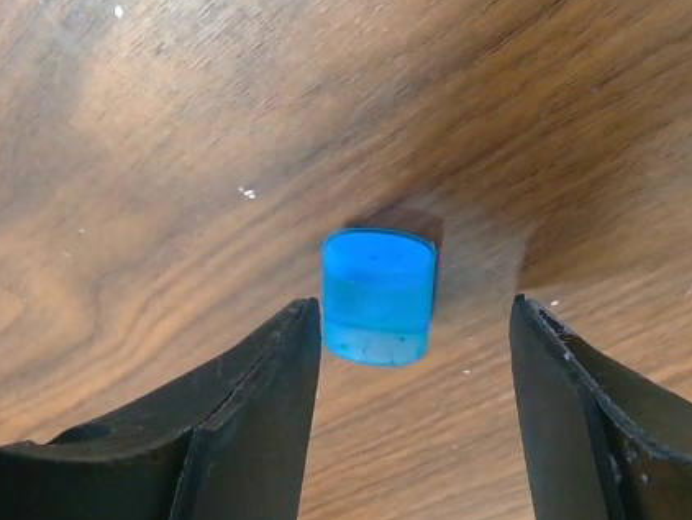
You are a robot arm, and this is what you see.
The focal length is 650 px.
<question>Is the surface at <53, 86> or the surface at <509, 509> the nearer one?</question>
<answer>the surface at <53, 86></answer>
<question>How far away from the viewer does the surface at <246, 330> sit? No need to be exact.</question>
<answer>about 185 mm</answer>
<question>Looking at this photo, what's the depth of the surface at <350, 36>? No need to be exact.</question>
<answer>about 124 mm</answer>
